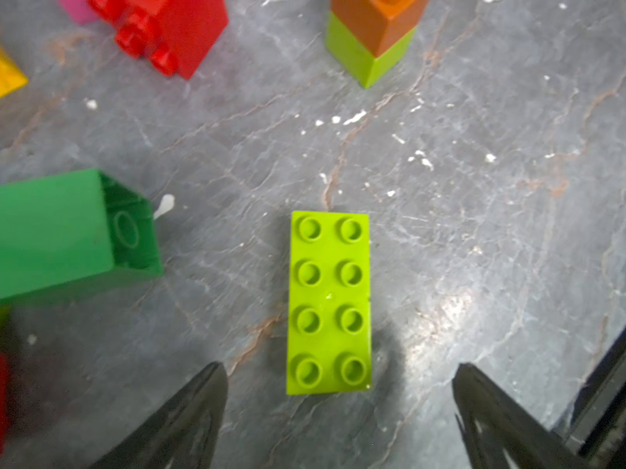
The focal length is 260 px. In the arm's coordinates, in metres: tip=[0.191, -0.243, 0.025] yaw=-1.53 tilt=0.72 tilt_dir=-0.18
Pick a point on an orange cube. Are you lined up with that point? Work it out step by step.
Orange cube: pixel (378, 15)
Where the gripper would land if it went straight down: (341, 384)
Gap right in the picture ≈ 0.011 m
Gap up in the picture ≈ 0.133 m
Picture right, in the arm's axes = (cos(yaw), sin(yaw)) = (cos(-1.53), sin(-1.53)) = (0.041, -0.999)
Picture up, in the arm's axes = (-sin(yaw), cos(yaw)) = (0.999, 0.041)
Move = gap right × picture right + gap up × picture up = 0.011 × (0.041, -0.999) + 0.133 × (0.999, 0.041) = (0.133, -0.006) m
Goal = tip + move = (0.191, -0.243) + (0.133, -0.006) = (0.324, -0.249) m
Length of the move = √(0.133² + (-0.006)²) = 0.133 m
Lined up (within 0.02 m)? 0.133 ≥ 0.02, so no
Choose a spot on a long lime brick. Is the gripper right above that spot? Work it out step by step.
Long lime brick: pixel (329, 302)
Where the gripper would land if it went straight down: (341, 384)
Gap right in the picture ≈ -0.005 m
Gap up in the picture ≈ 0.027 m
Picture right, in the arm's axes = (cos(yaw), sin(yaw)) = (cos(-1.53), sin(-1.53)) = (0.041, -0.999)
Picture up, in the arm's axes = (-sin(yaw), cos(yaw)) = (0.999, 0.041)
Move = gap right × picture right + gap up × picture up = -0.005 × (0.041, -0.999) + 0.027 × (0.999, 0.041) = (0.027, 0.006) m
Goal = tip + move = (0.191, -0.243) + (0.027, 0.006) = (0.218, -0.237) m
Length of the move = √(0.027² + 0.006²) = 0.028 m
Lined up (within 0.02 m)? 0.028 ≥ 0.02, so no
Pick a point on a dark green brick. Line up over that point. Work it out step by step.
Dark green brick: pixel (49, 235)
Where the gripper would land if it went straight down: (341, 384)
Gap right in the picture ≈ -0.090 m
Gap up in the picture ≈ 0.046 m
Picture right, in the arm's axes = (cos(yaw), sin(yaw)) = (cos(-1.53), sin(-1.53)) = (0.041, -0.999)
Picture up, in the arm's axes = (-sin(yaw), cos(yaw)) = (0.999, 0.041)
Move = gap right × picture right + gap up × picture up = -0.090 × (0.041, -0.999) + 0.046 × (0.999, 0.041) = (0.042, 0.092) m
Goal = tip + move = (0.191, -0.243) + (0.042, 0.092) = (0.233, -0.151) m
Length of the move = √(0.042² + 0.092²) = 0.101 m
Lined up before the move (within 0.02 m)? 0.101 ≥ 0.02, so no
